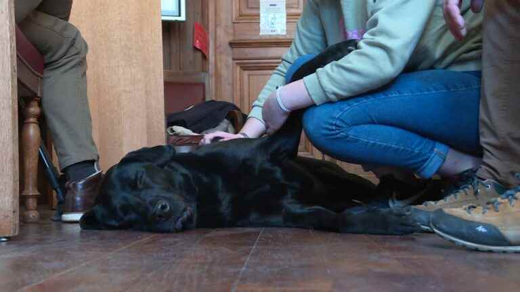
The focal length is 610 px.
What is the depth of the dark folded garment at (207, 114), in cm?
302.0
